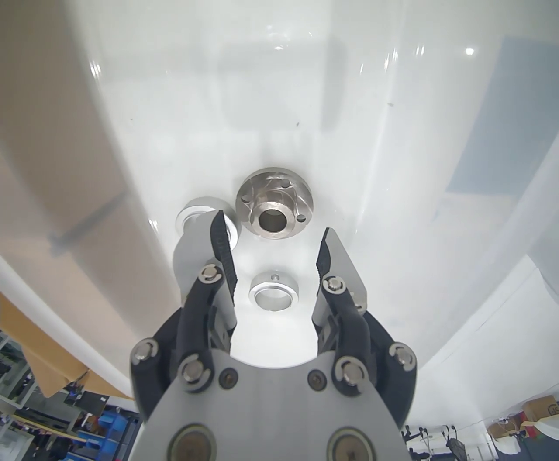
Exceeds 9 centimetres in width: the round machined flanged hub seen at (274, 202)? Write 1 for yes and 0 for no.
0
How far is the round machined flanged hub seen at (274, 202) from where the picture was taken?
~12.9 centimetres
